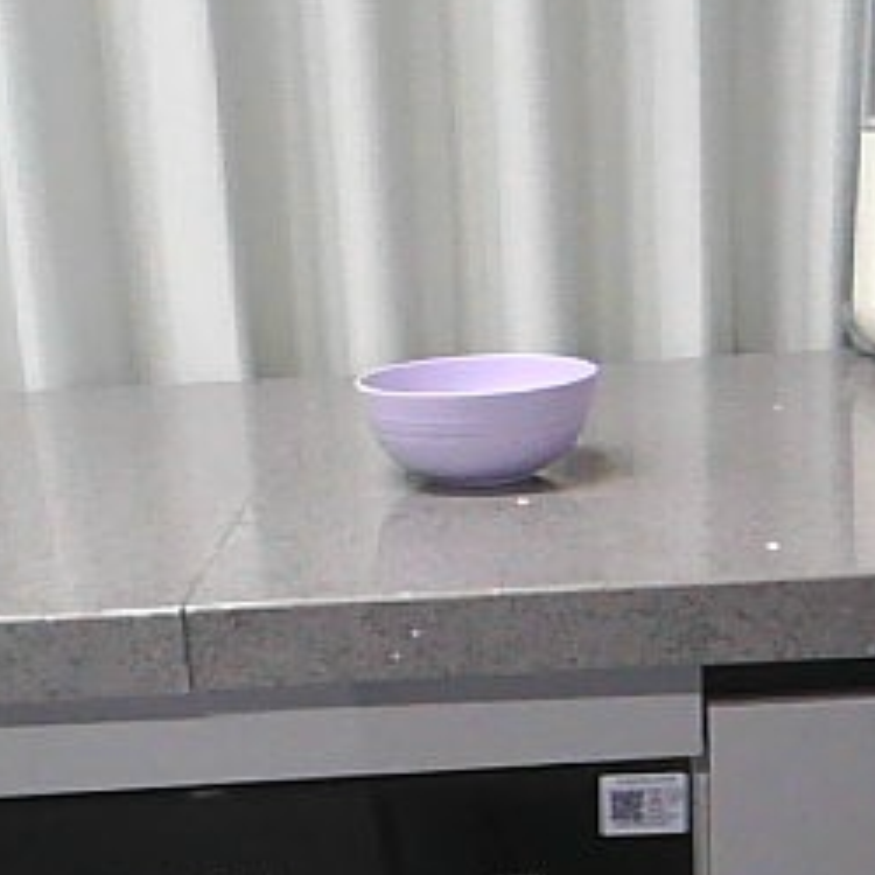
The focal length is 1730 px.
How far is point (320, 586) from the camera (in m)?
0.77
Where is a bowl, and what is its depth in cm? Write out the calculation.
Location: (470, 421)
Edges: (372, 420), (582, 420)
Size in the image = 582 − 372 = 210 px
Real size ≈ 11.1 cm
Distance from the camera = focal length × real size ÷ size in the image = 1730 × 11.1 ÷ 210 = 91.4 cm
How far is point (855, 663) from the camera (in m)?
0.77
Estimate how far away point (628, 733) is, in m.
0.78
